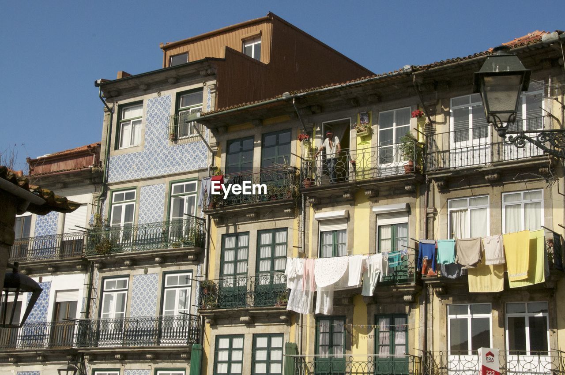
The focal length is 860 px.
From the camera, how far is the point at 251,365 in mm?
24969

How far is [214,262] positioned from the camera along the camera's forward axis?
26.6m

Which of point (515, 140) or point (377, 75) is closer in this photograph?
point (515, 140)

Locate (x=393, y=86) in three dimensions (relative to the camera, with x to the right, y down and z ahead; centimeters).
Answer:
(311, -281, 2395)

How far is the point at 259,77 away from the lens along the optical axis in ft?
99.8

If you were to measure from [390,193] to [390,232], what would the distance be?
1069 mm

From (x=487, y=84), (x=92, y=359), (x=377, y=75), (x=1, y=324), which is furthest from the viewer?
(x=92, y=359)

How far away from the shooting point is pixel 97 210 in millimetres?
30141

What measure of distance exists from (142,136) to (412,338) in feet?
41.7

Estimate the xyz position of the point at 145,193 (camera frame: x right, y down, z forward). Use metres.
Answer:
(-4.67, 0.19, 29.19)

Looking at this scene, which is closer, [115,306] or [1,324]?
[1,324]

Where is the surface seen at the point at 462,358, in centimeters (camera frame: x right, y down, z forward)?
(441, 419, 2103)

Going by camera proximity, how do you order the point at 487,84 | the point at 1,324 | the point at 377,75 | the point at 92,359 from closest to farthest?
1. the point at 487,84
2. the point at 1,324
3. the point at 377,75
4. the point at 92,359

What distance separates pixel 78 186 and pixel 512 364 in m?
17.3

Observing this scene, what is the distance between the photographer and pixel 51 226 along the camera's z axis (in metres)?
31.4

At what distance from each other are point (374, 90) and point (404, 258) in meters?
5.05

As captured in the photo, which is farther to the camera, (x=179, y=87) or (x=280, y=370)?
(x=179, y=87)

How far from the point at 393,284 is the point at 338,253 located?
98.9 inches

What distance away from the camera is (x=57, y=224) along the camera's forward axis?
31172 mm

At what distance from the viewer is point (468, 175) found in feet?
72.0

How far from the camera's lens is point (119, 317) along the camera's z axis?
2833 centimetres

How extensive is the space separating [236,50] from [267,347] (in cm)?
1241

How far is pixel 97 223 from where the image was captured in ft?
97.4
